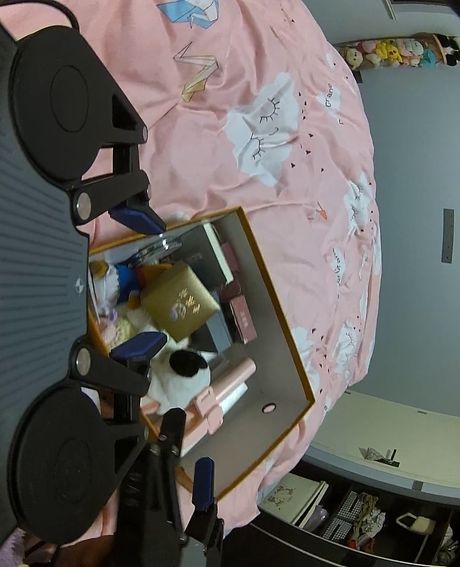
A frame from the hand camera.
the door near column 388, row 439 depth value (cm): 171.8
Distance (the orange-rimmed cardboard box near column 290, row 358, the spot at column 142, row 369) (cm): 29.0
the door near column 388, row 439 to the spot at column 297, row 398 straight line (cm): 227.6
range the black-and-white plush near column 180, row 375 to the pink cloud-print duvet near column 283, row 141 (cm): 47.1
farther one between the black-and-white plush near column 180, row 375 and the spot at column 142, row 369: black-and-white plush near column 180, row 375
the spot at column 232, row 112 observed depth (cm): 39.1
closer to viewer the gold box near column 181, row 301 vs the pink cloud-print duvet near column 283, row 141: gold box
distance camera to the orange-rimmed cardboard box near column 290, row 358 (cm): 35.3
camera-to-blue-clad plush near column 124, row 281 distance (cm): 27.6
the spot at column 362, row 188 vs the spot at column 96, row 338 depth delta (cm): 59.1
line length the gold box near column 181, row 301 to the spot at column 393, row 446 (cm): 250.2
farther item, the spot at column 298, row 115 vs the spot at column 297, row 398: spot at column 298, row 115
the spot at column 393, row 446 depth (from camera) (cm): 163.7
